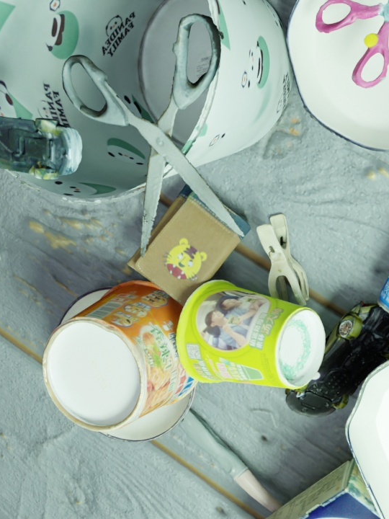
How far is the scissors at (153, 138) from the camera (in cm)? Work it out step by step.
Edge pixels: (206, 16), (241, 238)
Physical span across the view ≈ 15.6 cm
Span in the image = √((241 − 206)² + (238 − 16)²) = 225 px
Focal length ≈ 660 px
Depth = focal length × physical span ÷ span in the image = 660 × 15.6 ÷ 225 = 45.8 cm
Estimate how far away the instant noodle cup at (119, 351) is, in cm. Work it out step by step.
Edge pixels: (133, 280), (133, 440)
Physical span across the view ≈ 17.1 cm
Span in the image = 440 − 280 = 160 px
Depth = focal length × physical span ÷ span in the image = 660 × 17.1 ÷ 160 = 70.5 cm
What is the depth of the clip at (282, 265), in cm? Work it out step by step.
Edge pixels: (279, 213), (298, 304)
Physical span across the view ≈ 10.0 cm
Span in the image = √((298 − 279)² + (304 − 213)²) = 93 px
Depth = focal length × physical span ÷ span in the image = 660 × 10.0 ÷ 93 = 71.0 cm
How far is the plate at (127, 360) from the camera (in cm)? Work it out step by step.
Edge pixels: (131, 281), (131, 441)
Physical span across the view ≈ 19.3 cm
Span in the image = 441 − 281 = 160 px
Depth = focal length × physical span ÷ span in the image = 660 × 19.3 ÷ 160 = 79.6 cm
